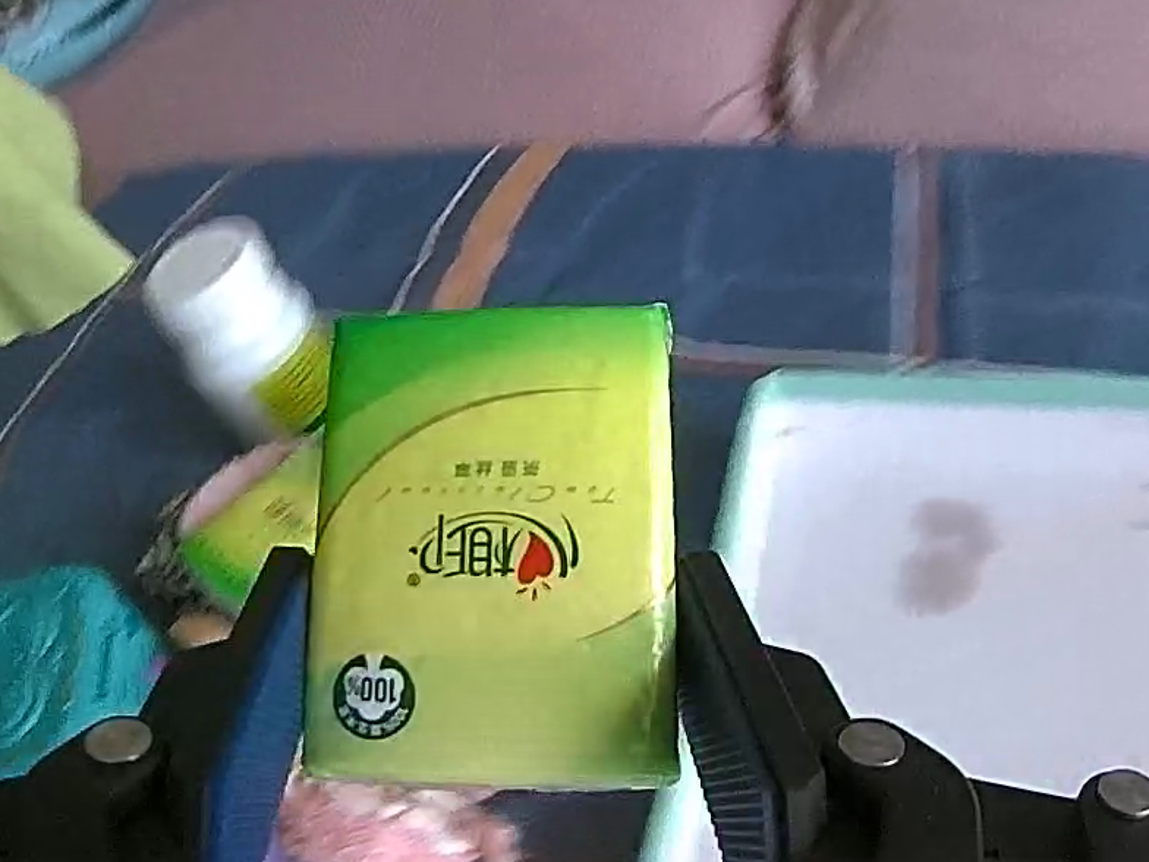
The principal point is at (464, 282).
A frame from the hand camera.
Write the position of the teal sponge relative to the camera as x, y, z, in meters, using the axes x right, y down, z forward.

(-0.136, 0.103, 0.235)

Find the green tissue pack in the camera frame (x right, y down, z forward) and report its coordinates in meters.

(0.002, 0.026, 0.108)

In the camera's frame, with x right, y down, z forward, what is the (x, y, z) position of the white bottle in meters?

(-0.091, 0.001, 0.349)

